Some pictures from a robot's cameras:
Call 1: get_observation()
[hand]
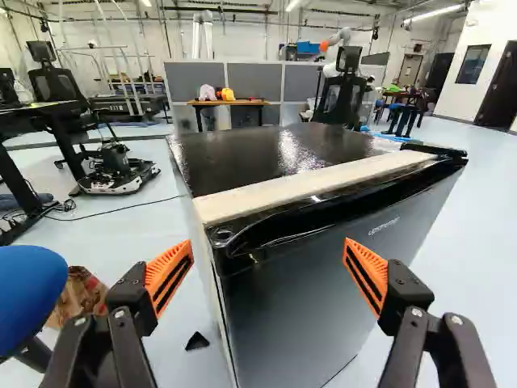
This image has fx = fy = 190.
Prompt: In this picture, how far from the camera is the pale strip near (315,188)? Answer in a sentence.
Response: From the lens, the pale strip near (315,188) is about 22.4 centimeters away.

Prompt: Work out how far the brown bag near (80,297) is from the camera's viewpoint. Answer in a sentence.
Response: From the lens, the brown bag near (80,297) is about 71.1 centimeters away.

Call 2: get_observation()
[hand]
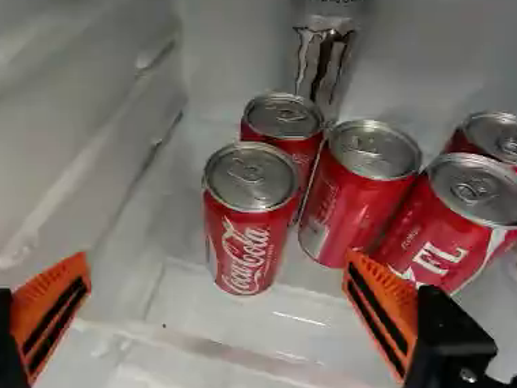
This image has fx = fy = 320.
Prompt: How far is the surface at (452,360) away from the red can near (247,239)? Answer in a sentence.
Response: The surface at (452,360) and the red can near (247,239) are 10.0 centimeters apart.

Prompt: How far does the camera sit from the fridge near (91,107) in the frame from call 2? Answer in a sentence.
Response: Looking through the camera, the fridge near (91,107) in the frame from call 2 is about 21.1 centimeters away.

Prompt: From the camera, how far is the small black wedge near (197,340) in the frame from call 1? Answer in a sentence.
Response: The small black wedge near (197,340) in the frame from call 1 sits 75.5 centimeters from the camera.

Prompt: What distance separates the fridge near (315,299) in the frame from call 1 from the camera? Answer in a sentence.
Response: Measured from the camera, the fridge near (315,299) in the frame from call 1 is 27.2 centimeters away.

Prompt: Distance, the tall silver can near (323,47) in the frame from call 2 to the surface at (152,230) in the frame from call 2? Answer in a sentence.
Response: The estimated distance from the surface at (152,230) in the frame from call 2 to the tall silver can near (323,47) in the frame from call 2 is 26.0 centimeters.

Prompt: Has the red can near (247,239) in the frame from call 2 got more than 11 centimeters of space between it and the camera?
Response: yes

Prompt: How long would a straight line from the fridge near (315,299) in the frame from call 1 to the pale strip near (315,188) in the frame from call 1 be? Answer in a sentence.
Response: The direct distance between the fridge near (315,299) in the frame from call 1 and the pale strip near (315,188) in the frame from call 1 works out to 16.1 centimeters.

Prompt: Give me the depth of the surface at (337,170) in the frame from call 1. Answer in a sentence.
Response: Along the camera's viewing axis, the surface at (337,170) in the frame from call 1 is 27.0 centimeters out.

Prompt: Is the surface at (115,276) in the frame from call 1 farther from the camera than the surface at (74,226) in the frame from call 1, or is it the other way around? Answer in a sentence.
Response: Given the surface at (115,276) in the frame from call 1 and the surface at (74,226) in the frame from call 1, the farther one from the lens is the surface at (74,226) in the frame from call 1.

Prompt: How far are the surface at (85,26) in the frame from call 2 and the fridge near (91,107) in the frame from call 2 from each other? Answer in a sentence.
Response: The vector from the surface at (85,26) in the frame from call 2 to the fridge near (91,107) in the frame from call 2 has a length of 5.1 centimeters.

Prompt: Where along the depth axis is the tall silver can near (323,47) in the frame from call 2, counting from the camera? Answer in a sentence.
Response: The camera is separated from the tall silver can near (323,47) in the frame from call 2 by 26.3 centimeters.

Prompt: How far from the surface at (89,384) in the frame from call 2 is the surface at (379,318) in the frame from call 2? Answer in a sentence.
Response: The surface at (89,384) in the frame from call 2 lies at a distance from the surface at (379,318) in the frame from call 2 of about 29.0 centimeters.

